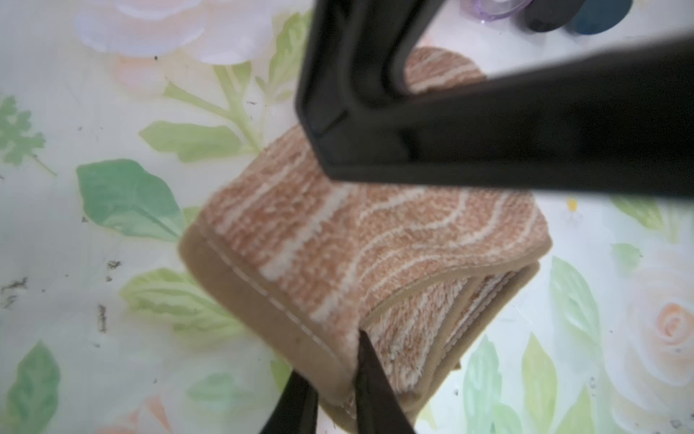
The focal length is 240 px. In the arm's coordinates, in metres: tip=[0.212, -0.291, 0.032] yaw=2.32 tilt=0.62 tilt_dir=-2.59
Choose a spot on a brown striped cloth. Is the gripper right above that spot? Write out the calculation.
Brown striped cloth: pixel (425, 255)
Spot straight below the gripper: (342, 349)
Error right in the image ~ 0.028 m
Error up in the image ~ 0.034 m
Image right, in the arm's axes = (cos(yaw), sin(yaw)) = (cos(2.32), sin(2.32)) = (-0.681, 0.732)
Image up, in the arm's axes = (-sin(yaw), cos(yaw)) = (-0.732, -0.681)
Move = error right * image right + error up * image up = 0.028 * (-0.681, 0.732) + 0.034 * (-0.732, -0.681) = (-0.044, -0.003) m
New position = tip + move = (0.212, -0.291) + (-0.044, -0.003) = (0.168, -0.294) m
Distance to move = sqrt((-0.044)**2 + (-0.003)**2) = 0.044 m
Lined up (within 0.02 m)? 0.044 >= 0.02, so no
